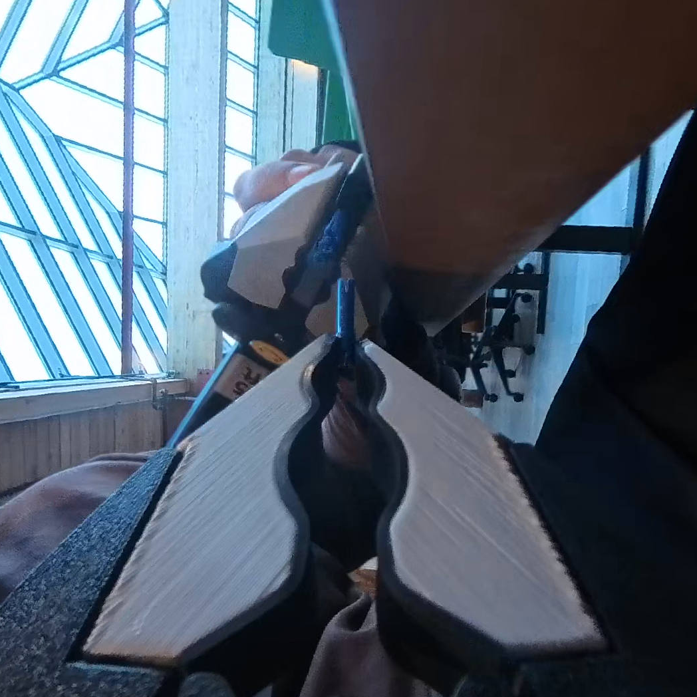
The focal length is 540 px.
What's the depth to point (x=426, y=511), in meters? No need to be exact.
0.08
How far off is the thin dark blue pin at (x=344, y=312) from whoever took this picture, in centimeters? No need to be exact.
15
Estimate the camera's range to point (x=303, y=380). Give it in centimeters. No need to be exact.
11
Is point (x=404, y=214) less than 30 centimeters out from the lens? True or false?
true
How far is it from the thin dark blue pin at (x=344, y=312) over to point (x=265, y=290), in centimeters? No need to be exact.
9
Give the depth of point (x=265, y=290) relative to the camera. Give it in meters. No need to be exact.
0.23
